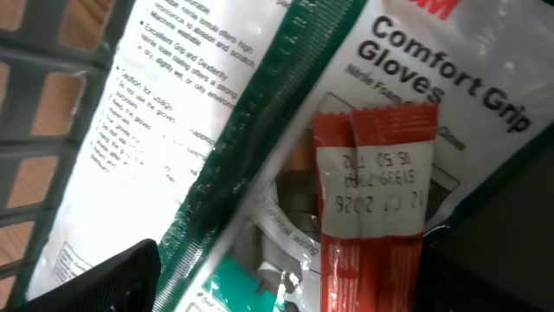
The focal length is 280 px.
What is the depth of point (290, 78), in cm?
9.3
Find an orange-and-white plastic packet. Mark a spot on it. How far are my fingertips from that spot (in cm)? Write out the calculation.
Where the fingertips would meet: at (276, 256), depth: about 9.5 cm
Orange-and-white plastic packet: at (374, 173), depth: about 7.9 cm
Ahead = object depth - fingertip depth = 7.9 - 9.5 = -1.6 cm
Right of the fingertips: about 2.8 cm
Down from the fingertips: about -2.9 cm
Straight-line distance = sqrt(ahead^2 + right^2 + down^2) = sqrt((-1.6)^2 + 2.8^2 + (-2.9)^2) = 4.3 cm
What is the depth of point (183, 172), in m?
0.111
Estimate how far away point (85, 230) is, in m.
0.132
